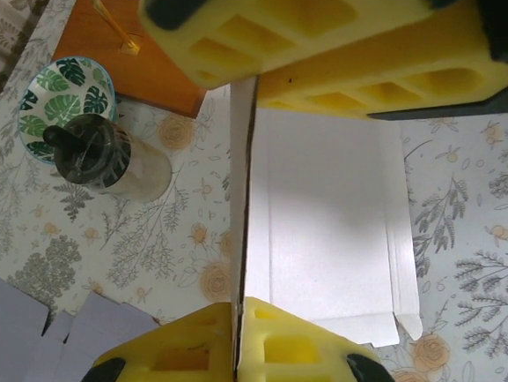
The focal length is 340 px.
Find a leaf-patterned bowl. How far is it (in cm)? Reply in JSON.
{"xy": [72, 87], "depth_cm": 40.7}
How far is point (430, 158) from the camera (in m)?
0.318
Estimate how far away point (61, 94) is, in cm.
40.6
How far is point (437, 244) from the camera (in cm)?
30.6
